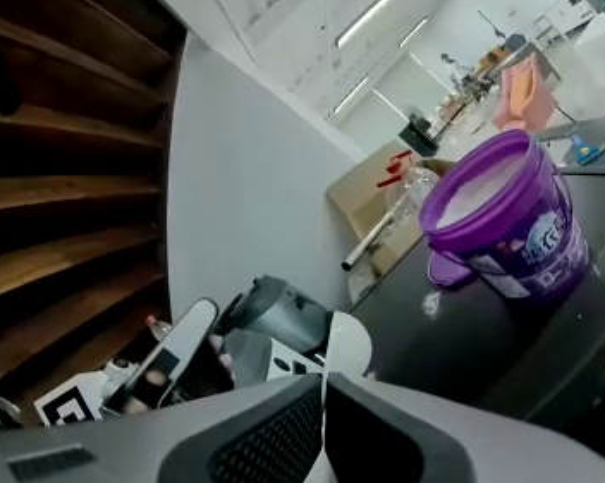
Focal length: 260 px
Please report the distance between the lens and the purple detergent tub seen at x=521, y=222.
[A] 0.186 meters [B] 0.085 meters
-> A
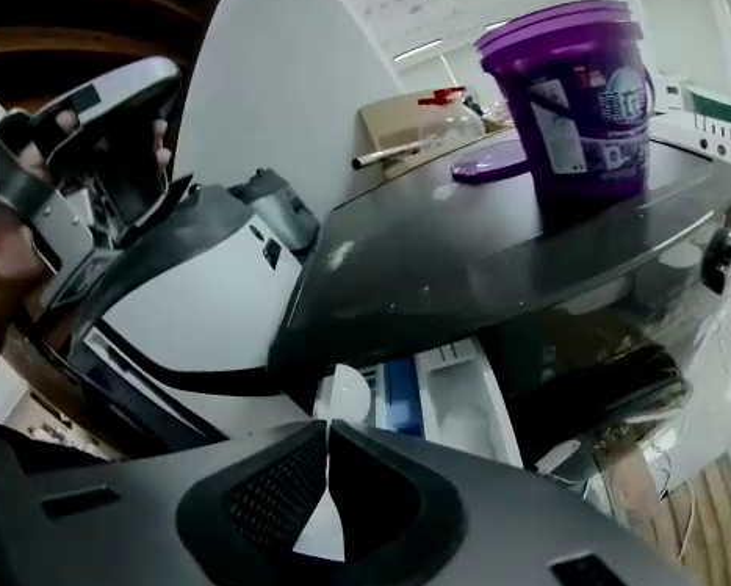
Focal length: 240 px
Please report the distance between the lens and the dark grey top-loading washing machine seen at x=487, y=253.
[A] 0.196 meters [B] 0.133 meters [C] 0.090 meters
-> A
